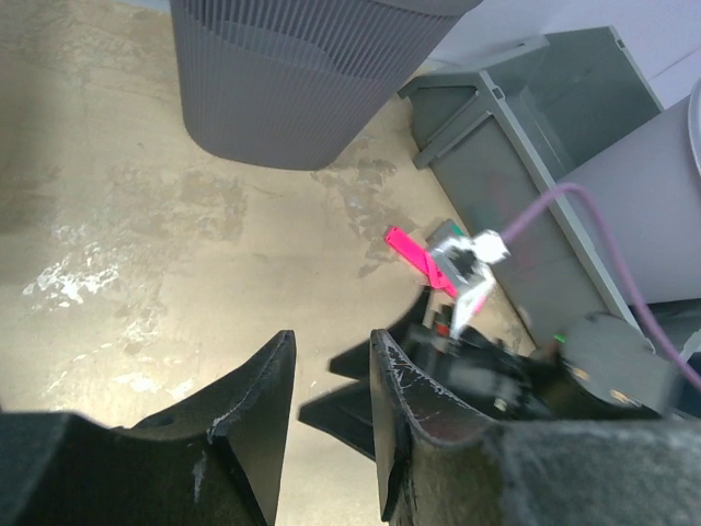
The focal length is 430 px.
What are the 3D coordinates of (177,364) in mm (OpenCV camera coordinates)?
(-179, 98, 426)

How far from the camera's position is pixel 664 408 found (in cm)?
22.7

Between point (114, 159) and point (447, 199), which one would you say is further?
point (447, 199)

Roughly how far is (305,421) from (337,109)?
0.913 ft

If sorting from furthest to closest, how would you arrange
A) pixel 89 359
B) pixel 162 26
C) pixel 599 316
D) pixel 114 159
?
pixel 162 26 → pixel 114 159 → pixel 89 359 → pixel 599 316

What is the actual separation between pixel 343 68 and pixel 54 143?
318 mm

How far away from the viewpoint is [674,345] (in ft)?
1.632

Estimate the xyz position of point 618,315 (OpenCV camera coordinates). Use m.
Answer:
(0.281, 0.052, 0.452)

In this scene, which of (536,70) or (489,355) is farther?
(536,70)

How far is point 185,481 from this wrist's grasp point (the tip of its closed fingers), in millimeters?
99

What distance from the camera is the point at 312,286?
50.1 cm

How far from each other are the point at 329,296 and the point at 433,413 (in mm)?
432

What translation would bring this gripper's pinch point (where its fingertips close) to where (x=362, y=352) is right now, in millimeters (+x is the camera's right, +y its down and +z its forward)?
(14, 54, 244)

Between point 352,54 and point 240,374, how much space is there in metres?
0.290

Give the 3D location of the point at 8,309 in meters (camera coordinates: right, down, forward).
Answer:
(-0.318, 0.039, 0.385)

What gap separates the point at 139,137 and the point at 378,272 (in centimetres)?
31.6

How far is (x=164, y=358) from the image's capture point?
423 mm

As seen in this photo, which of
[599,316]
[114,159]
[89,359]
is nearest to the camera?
[599,316]

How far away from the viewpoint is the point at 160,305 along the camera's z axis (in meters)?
0.434

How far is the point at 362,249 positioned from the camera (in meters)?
0.538

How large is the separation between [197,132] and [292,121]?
121 mm

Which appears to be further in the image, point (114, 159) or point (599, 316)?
point (114, 159)

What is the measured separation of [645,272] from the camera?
481 millimetres

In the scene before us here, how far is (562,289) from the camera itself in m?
0.511

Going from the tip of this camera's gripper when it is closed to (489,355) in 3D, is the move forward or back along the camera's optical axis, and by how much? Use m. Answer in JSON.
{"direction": "forward", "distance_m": 0.166}

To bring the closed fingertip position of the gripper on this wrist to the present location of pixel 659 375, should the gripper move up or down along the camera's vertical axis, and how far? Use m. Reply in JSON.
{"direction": "down", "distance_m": 0.036}

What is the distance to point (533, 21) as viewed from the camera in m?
0.639
